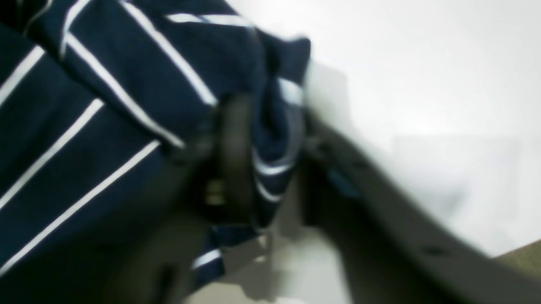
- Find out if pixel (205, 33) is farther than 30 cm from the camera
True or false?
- false
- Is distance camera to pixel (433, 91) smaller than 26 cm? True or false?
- true
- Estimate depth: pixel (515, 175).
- about 11.5 cm
